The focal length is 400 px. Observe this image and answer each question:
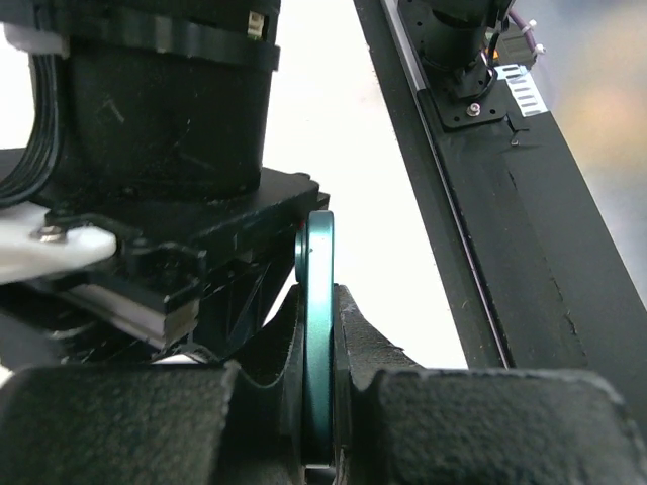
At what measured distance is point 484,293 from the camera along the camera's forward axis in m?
0.367

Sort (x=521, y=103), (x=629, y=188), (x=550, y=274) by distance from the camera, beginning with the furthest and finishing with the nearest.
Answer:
1. (x=521, y=103)
2. (x=629, y=188)
3. (x=550, y=274)

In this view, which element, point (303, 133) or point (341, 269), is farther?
point (303, 133)

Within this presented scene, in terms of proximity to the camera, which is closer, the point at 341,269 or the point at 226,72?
the point at 226,72

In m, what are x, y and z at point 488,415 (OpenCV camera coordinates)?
(0.013, 0.013, 0.032)

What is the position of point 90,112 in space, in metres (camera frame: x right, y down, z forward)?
(-0.050, -0.029, 0.083)

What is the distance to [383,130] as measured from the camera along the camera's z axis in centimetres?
43.1

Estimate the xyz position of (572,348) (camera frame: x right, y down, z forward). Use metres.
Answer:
(0.214, 0.086, 0.340)

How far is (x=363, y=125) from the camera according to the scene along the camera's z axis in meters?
0.434

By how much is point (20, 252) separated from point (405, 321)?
0.323 metres

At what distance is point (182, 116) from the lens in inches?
3.36

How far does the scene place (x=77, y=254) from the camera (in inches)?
2.81

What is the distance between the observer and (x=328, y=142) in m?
0.428

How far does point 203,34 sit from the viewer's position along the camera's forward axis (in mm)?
80

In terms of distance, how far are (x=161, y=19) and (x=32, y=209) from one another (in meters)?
0.045

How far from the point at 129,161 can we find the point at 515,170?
0.398 meters

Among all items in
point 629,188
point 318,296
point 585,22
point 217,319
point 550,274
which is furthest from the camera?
point 585,22

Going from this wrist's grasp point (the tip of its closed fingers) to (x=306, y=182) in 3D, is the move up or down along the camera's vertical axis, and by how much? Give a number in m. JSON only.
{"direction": "up", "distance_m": 0.039}

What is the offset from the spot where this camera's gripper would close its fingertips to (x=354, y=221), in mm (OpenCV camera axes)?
(30, -44, 245)

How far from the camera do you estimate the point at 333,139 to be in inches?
16.89

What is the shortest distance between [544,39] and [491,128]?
15.3 centimetres

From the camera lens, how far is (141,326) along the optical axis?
7.9cm

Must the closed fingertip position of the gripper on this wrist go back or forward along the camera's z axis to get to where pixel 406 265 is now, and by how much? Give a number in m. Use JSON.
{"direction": "forward", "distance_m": 0.228}

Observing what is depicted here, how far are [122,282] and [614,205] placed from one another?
44.8 cm

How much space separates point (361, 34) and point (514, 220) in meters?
0.289

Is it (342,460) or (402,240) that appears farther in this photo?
(402,240)

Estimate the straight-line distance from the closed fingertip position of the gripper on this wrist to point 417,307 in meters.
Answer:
0.232
